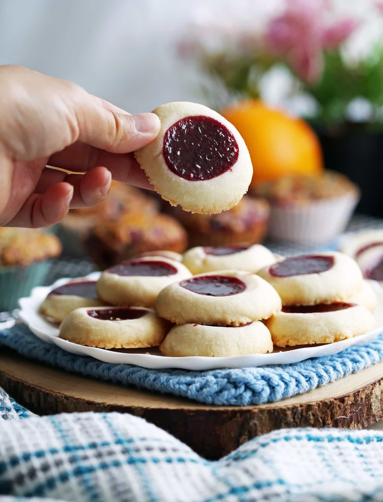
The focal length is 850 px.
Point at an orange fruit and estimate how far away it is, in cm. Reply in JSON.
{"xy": [275, 141], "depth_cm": 62.9}
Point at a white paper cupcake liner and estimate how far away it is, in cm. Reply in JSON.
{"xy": [312, 219], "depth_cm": 58.5}
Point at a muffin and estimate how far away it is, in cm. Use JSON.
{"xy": [309, 205], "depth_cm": 57.8}
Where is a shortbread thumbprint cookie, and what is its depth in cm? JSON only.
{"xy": [218, 299], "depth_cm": 36.0}
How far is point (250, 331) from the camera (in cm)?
35.6
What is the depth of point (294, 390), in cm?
34.4
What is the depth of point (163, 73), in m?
0.79
